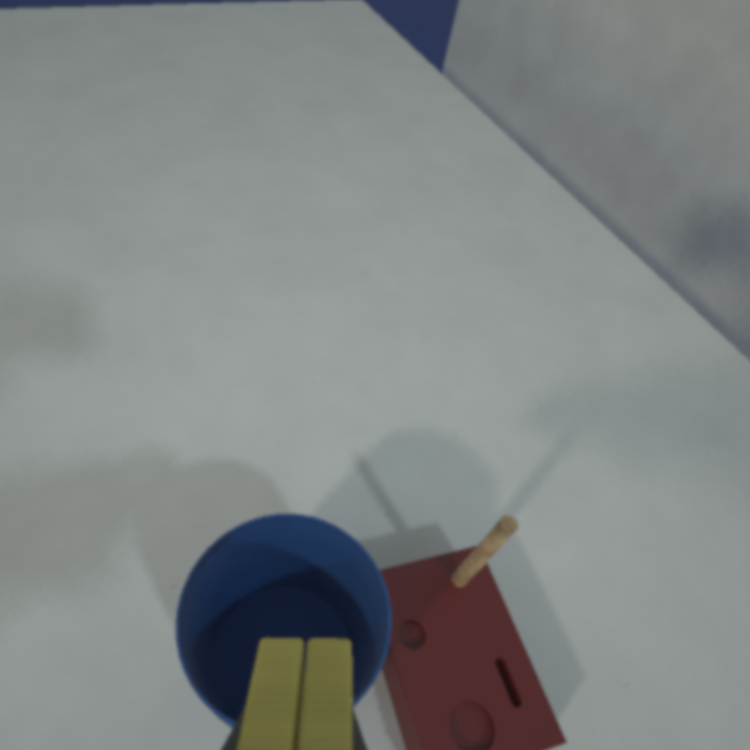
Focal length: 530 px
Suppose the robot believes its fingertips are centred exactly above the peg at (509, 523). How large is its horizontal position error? 99 mm
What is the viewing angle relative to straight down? 41 degrees
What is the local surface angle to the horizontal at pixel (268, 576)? 84 degrees
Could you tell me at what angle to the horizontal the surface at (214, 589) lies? 87 degrees
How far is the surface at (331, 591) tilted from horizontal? 83 degrees
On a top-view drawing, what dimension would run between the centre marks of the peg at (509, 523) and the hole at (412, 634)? 36 mm
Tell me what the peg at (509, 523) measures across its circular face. 7 mm
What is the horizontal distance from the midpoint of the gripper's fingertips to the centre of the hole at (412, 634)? 63 mm
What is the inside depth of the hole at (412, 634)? 5 mm
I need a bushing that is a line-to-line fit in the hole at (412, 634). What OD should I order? 13 mm
